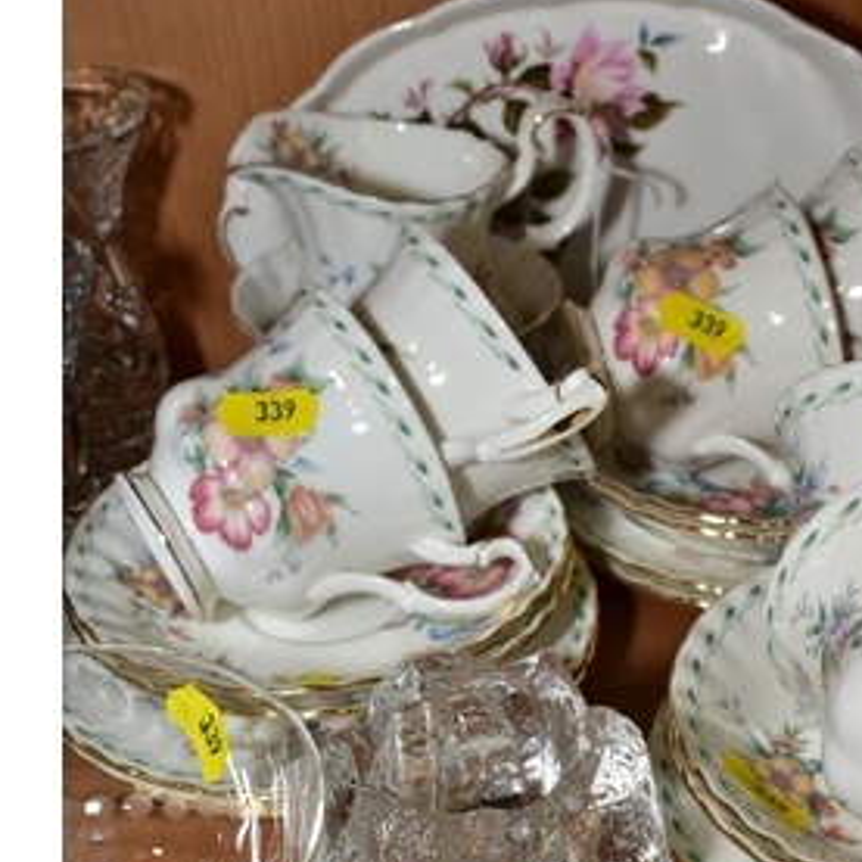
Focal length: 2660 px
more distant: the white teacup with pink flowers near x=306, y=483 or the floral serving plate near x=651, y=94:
the floral serving plate
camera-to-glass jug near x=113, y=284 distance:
831 mm
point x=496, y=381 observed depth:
726 mm
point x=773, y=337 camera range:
789 mm
